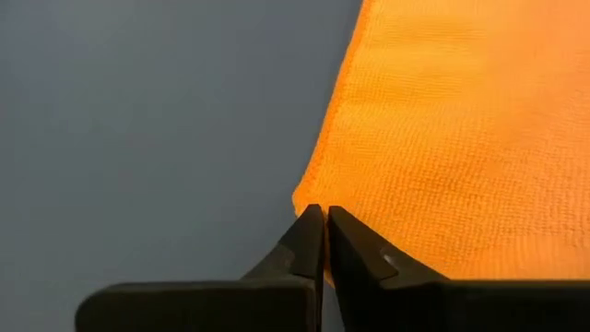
The displacement from the fingertips to the cloth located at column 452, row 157 in the end-effector frame is 56 millimeters to the right, 17 millimeters up and 24 millimeters forward.
